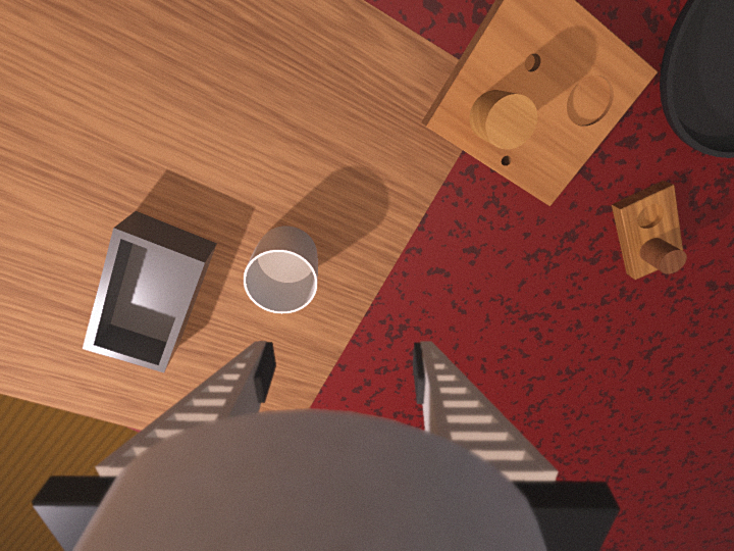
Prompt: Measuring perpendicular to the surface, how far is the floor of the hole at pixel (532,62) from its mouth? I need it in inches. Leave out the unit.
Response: 0.3

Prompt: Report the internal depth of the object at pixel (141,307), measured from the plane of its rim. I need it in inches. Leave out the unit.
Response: 1.0

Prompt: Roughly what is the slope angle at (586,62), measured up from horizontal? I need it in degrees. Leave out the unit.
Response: 0

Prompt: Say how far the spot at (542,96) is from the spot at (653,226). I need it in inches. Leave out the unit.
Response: 5.1

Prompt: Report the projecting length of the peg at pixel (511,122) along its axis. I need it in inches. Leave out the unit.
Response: 1.1

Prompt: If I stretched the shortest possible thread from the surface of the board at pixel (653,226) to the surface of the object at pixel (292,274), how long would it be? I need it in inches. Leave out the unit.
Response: 8.1

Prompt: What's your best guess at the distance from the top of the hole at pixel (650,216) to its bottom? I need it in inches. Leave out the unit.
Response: 0.2

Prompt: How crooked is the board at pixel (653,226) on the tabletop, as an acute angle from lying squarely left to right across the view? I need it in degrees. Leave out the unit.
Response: 63

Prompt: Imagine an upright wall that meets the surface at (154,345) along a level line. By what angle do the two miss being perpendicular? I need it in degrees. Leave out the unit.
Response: 90

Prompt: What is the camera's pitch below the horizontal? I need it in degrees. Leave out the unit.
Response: 62

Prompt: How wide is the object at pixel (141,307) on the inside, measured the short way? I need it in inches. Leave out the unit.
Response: 1.7

